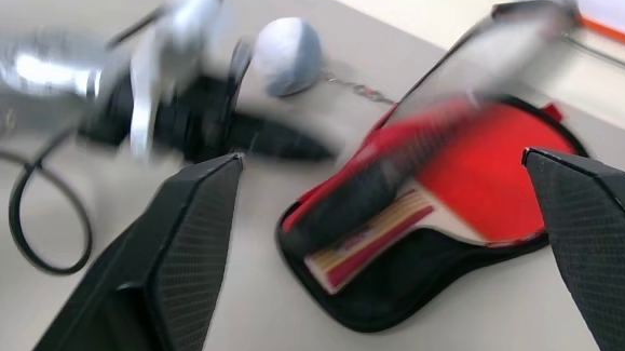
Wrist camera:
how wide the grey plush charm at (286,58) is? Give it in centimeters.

About 6.1 cm across.

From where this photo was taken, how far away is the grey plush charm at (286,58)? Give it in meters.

I'd estimate 0.377 m.

